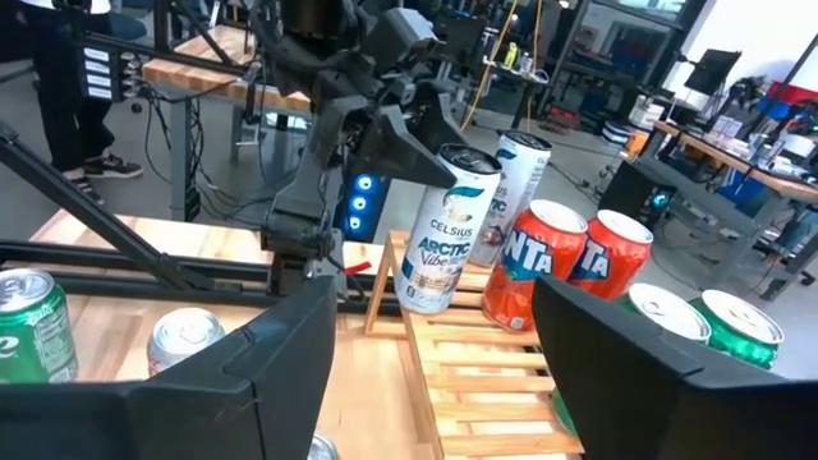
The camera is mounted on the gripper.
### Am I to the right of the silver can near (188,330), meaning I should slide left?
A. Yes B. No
A

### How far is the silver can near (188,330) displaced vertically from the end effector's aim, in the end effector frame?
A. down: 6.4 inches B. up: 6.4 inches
A

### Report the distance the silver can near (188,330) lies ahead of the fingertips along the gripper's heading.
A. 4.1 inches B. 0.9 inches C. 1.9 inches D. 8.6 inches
D

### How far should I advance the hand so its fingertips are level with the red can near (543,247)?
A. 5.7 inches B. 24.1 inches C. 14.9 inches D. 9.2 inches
D

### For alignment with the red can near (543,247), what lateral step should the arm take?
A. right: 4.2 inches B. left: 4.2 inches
A

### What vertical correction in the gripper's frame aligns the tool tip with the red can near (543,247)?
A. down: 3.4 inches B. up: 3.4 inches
A

